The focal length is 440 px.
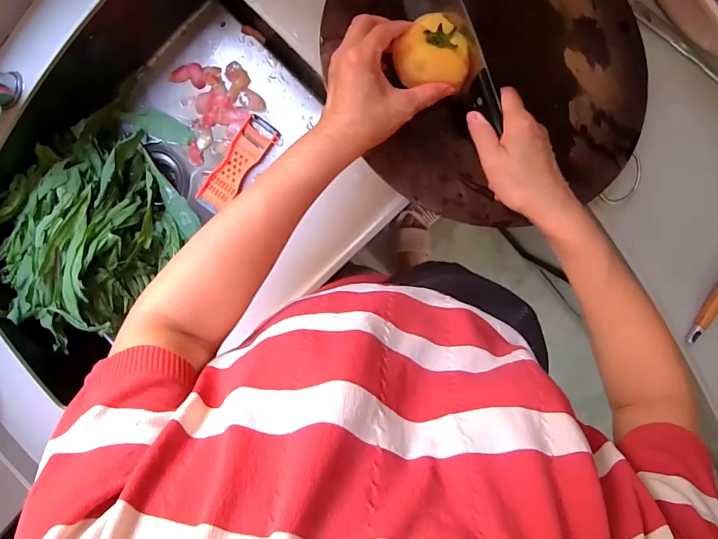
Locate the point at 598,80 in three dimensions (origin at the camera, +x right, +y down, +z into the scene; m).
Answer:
(0.261, -0.200, 0.386)

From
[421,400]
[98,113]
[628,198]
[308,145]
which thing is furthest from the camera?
[98,113]

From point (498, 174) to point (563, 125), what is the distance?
148 mm

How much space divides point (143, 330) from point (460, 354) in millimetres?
228

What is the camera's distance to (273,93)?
0.635 metres

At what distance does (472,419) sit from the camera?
23.0 cm

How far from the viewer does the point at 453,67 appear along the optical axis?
335mm

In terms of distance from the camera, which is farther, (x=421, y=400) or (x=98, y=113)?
(x=98, y=113)

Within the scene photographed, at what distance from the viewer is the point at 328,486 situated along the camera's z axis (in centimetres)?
17.1

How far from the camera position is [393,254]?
1.232m

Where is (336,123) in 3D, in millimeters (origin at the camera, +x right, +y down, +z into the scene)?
(-18, -114, 328)

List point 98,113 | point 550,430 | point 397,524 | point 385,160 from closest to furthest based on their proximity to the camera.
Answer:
point 397,524 < point 550,430 < point 385,160 < point 98,113

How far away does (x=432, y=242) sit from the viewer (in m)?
1.261

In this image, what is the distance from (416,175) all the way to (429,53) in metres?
0.122

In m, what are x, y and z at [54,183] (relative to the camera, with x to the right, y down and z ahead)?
(-0.488, -0.125, 0.560)

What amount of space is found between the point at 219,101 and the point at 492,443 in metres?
0.636

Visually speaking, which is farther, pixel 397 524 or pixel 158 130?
pixel 158 130

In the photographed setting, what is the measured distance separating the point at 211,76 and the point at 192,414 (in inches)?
23.17

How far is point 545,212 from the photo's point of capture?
1.015 feet

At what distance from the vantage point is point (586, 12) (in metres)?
0.369

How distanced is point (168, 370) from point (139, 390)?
0.098 ft

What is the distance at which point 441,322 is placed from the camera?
1.129 ft
